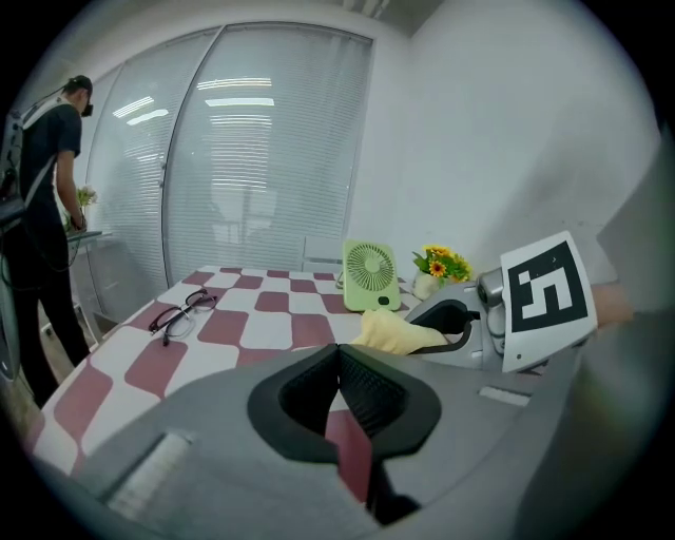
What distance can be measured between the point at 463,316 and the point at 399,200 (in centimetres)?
85.2

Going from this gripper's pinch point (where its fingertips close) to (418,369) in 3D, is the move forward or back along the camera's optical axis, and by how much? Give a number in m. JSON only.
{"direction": "back", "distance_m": 0.043}

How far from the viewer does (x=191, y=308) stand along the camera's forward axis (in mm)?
216

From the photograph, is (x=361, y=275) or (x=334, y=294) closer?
(x=361, y=275)

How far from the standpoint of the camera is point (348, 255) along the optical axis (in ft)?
1.127

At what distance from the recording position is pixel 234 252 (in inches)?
30.77

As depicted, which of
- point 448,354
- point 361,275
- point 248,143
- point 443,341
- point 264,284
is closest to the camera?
point 448,354

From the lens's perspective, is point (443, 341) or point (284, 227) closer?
point (443, 341)

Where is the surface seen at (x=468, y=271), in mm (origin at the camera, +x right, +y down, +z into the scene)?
(385, 11, 390)

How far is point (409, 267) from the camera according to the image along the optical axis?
0.726 m

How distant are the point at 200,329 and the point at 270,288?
0.594 feet

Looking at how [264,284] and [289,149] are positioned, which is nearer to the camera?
[264,284]

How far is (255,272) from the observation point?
1.409 ft

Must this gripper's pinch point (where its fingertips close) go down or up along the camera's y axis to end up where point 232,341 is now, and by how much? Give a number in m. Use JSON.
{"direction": "down", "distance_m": 0.047}

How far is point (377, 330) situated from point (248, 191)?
0.875 meters

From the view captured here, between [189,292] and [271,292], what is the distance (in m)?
0.180

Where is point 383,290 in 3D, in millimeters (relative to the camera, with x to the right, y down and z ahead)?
(99, 49, 334)

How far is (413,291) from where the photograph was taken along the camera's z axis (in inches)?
17.52

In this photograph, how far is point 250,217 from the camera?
2.467ft

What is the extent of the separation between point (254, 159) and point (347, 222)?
0.595m

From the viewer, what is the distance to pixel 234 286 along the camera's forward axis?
330 millimetres

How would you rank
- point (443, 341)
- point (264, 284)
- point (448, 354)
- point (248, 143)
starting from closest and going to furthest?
point (448, 354) < point (443, 341) < point (264, 284) < point (248, 143)

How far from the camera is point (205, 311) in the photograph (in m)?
0.222

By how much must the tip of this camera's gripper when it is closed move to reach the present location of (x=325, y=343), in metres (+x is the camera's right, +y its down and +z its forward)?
(-0.025, 0.055, 0.106)

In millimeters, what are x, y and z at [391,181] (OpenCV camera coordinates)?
(313, -497, 828)

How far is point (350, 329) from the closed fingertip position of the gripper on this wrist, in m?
0.155

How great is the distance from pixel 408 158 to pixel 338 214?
522mm
